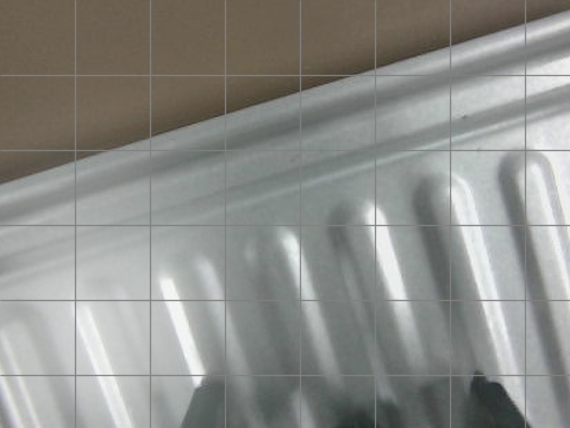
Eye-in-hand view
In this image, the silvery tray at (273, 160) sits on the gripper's left.
